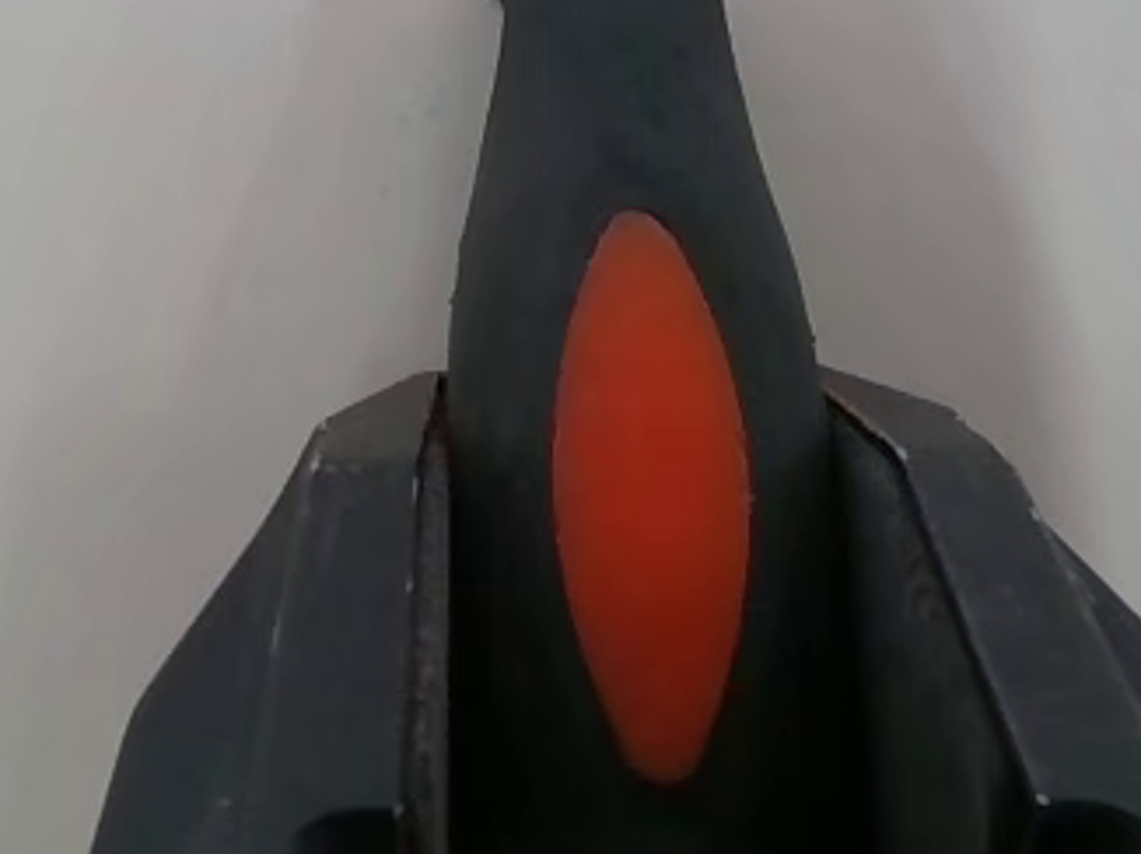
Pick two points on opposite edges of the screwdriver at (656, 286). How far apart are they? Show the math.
Physical size: about 2.1 cm
Endpoints: (457, 289), (800, 284)
Apparent size = sqrt((800 - 457)^2 + (289 - 284)^2) = 343 px
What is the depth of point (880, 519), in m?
0.073
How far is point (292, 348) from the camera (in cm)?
10.6
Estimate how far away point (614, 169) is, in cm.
8.5
